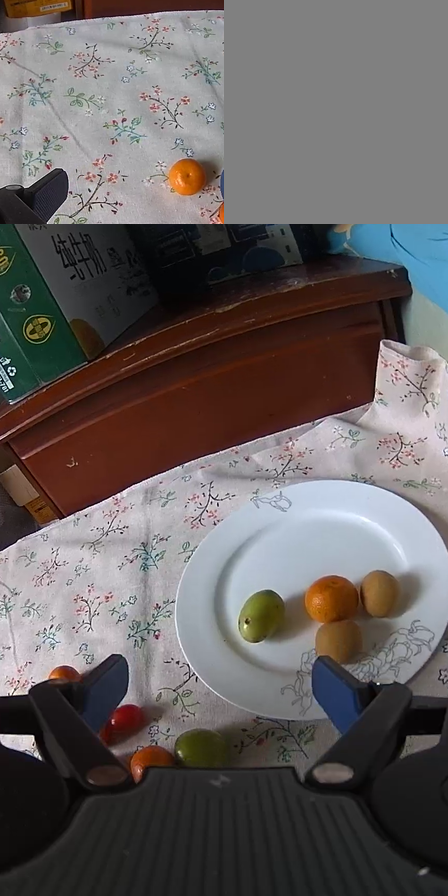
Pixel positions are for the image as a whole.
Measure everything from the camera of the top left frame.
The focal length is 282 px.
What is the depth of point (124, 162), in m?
0.262
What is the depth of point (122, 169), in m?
0.257
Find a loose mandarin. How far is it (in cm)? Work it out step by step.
Position in the image: (187, 176)
Endpoints: (170, 185), (204, 168)
Size in the image = sqrt((204 - 170)^2 + (185 - 168)^2) = 38 px
Real size: about 3.3 cm
Distance = focal length * real size / size in the image = 282 * 3.3 / 38 = 24.5 cm
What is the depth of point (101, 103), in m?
0.302
